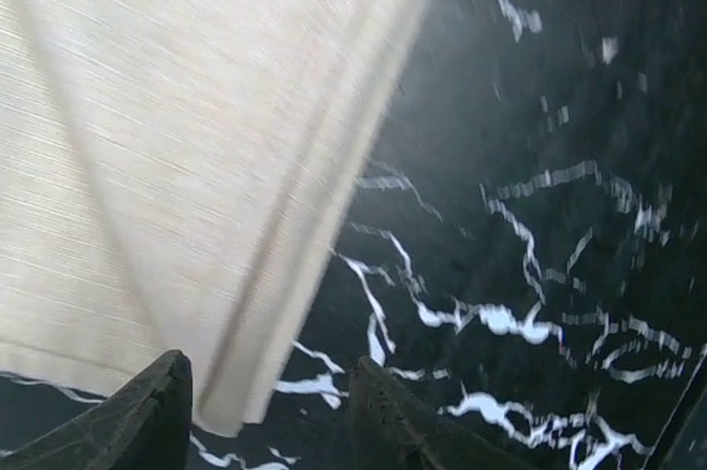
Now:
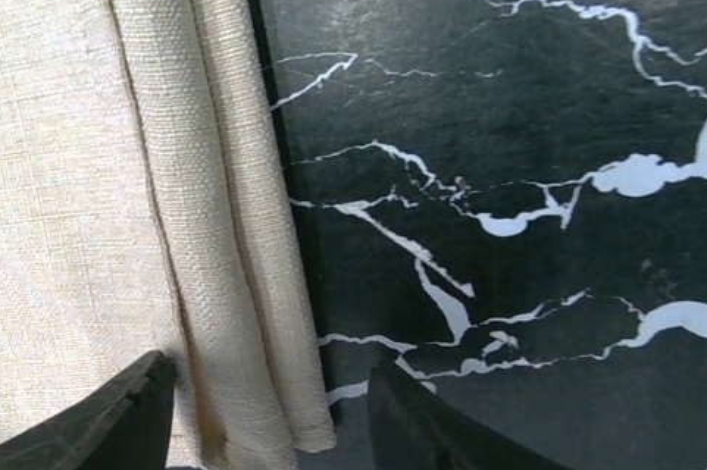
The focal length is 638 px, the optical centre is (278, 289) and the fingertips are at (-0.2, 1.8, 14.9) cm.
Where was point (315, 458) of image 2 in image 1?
[244, 429]
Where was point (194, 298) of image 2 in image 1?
[266, 281]
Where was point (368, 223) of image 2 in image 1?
[360, 281]
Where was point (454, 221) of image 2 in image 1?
[406, 301]
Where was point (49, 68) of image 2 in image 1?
[241, 71]
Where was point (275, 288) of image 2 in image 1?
[298, 294]
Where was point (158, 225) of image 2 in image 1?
[273, 218]
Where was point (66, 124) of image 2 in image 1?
[227, 112]
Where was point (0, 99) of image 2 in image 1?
[184, 63]
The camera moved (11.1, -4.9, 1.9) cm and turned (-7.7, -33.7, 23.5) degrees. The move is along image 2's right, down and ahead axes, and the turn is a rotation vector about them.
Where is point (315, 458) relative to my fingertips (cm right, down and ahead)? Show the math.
Match in image 1: (244, 429)
Lens distortion: small
With the camera's turn undone = (244, 429) rotated by (7.7, 33.7, -23.5) degrees = (696, 274)
Disparity in x = 696 - 315 = 381 px
Pixels from centre = 696 - 278 = 418 px
Depth = (focal length * move right - pixels from centre * move ahead) / disparity = (638 * 11.1 - 418 * 1.9) / 381 = (7081.8 - 794.2) / 381 = 6287.6 / 381 = 16.5 cm
Right of the camera = (x - centre x) * depth / focal length = (315 - 278) * 16.5 / 638 = 1.0 cm
Down from the camera = (y - centre y) * depth / focal length = (458 - 289) * 16.5 / 638 = 4.4 cm
Offset = (right, down, depth) - fingertips = (1.0, 4.4, 16.5) - (-0.2, 1.8, 14.9) = (1.2, 2.6, 1.6) cm
Is that point where the fingertips would close? no
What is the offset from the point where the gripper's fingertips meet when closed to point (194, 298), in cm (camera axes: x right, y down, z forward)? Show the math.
Match in image 1: (266, 281)
Lens distortion: small
With the camera's turn undone = (266, 281) rotated by (7.7, 33.7, -23.5) degrees = (653, 103)
Disparity in x = 653 - 194 = 459 px
Pixels from centre = 653 - 278 = 375 px
Depth = (focal length * move right - pixels from centre * move ahead) / disparity = (638 * 11.1 - 375 * 1.9) / 459 = (7081.8 - 712.5) / 459 = 6369.3 / 459 = 13.9 cm
Right of the camera = (x - centre x) * depth / focal length = (194 - 278) * 13.9 / 638 = -1.8 cm
Down from the camera = (y - centre y) * depth / focal length = (298 - 289) * 13.9 / 638 = 0.2 cm
Offset = (right, down, depth) - fingertips = (-1.8, 0.2, 13.9) - (-0.2, 1.8, 14.9) = (-1.6, -1.6, -1.0) cm
Is that point where the fingertips would close? maybe
